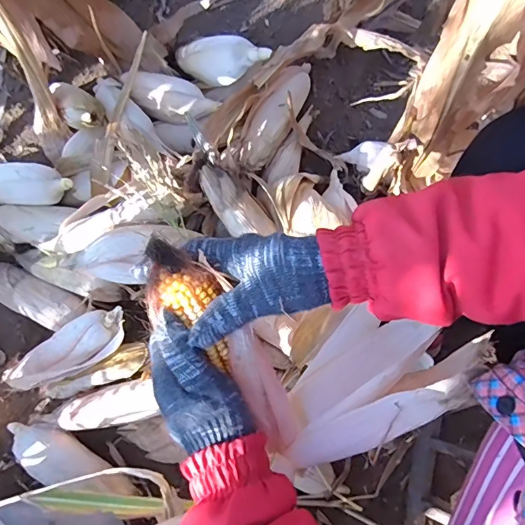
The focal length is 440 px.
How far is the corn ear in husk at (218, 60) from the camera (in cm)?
71.9
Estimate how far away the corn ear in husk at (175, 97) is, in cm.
71.4
